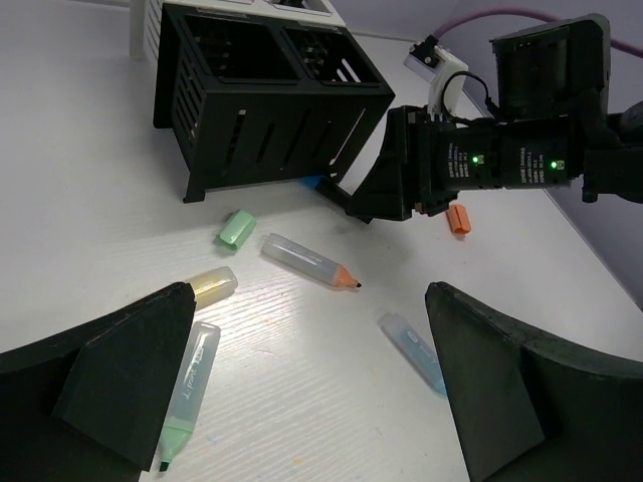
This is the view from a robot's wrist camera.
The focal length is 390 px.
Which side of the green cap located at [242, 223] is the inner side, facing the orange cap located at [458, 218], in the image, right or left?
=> Right.
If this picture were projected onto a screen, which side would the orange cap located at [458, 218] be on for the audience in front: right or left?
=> Right.
